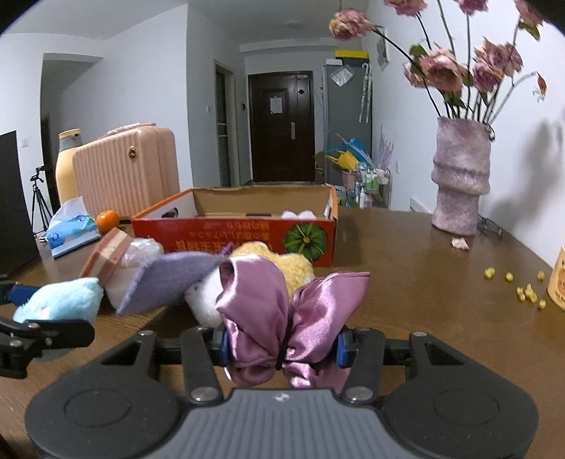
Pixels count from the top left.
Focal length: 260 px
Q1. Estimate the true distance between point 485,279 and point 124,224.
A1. 0.788 m.

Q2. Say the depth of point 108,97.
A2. 2.382 m.

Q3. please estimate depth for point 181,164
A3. 2.719 m.

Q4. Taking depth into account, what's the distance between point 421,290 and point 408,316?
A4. 0.063 m.

